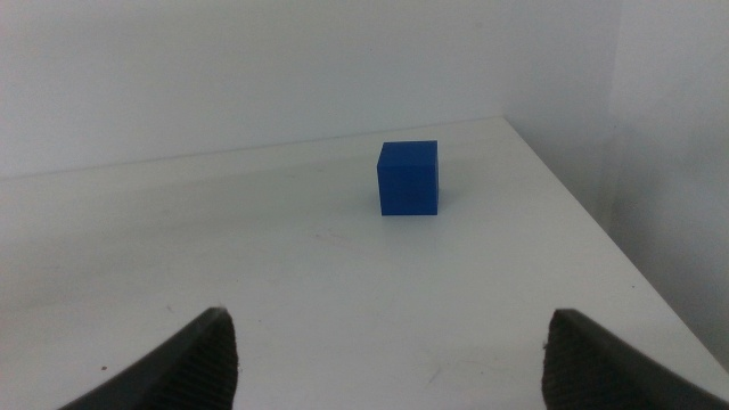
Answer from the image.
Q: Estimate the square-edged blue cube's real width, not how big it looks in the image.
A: That'd be about 5.0 centimeters.
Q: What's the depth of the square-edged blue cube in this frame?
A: Roughly 43.6 centimeters.
